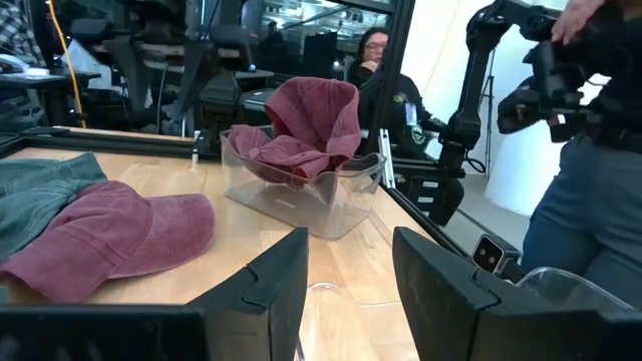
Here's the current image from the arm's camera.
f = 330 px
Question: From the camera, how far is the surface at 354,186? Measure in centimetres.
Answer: 48.4 cm

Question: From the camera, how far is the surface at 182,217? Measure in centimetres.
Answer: 40.4 cm

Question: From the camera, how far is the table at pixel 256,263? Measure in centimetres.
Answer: 7.5 cm

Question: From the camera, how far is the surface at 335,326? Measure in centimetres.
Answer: 33.0 cm

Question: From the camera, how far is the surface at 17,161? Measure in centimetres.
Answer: 44.0 cm

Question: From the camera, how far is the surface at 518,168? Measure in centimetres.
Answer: 300.4 cm

